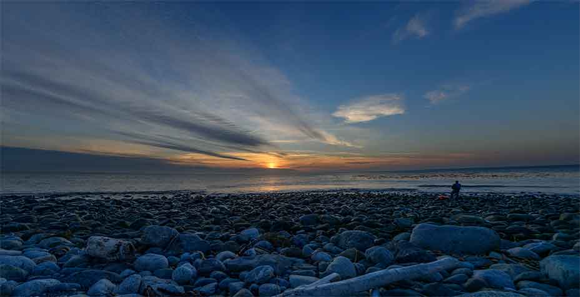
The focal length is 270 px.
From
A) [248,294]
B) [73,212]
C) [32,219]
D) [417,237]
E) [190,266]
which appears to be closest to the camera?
[248,294]

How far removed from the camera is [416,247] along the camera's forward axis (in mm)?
5027

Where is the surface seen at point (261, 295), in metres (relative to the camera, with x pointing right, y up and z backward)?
(-0.37, -1.95, -3.64)

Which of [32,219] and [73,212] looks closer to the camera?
[32,219]

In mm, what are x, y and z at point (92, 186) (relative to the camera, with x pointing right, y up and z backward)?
(-21987, -4244, -30500)

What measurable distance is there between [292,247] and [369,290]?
2.27 meters

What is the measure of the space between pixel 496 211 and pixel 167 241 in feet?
42.3

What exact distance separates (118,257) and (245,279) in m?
2.53

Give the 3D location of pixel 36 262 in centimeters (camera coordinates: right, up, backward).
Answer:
(-436, -197, -471)

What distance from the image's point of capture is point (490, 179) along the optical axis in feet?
124

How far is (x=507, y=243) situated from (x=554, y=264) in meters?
2.25

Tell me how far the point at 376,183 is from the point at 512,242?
110 ft

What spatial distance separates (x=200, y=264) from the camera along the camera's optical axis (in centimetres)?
459

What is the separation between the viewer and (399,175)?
233ft

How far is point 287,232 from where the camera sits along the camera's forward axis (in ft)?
24.7

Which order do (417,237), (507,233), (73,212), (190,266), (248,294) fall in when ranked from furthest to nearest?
(73,212) > (507,233) > (417,237) > (190,266) > (248,294)

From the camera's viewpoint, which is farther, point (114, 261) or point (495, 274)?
point (114, 261)

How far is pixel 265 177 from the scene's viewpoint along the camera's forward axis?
71.6m

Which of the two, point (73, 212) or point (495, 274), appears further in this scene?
point (73, 212)

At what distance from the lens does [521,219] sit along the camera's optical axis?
916 cm

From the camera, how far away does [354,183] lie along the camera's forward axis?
39406 millimetres

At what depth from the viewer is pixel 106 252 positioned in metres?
4.82

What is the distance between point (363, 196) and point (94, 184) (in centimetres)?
3223
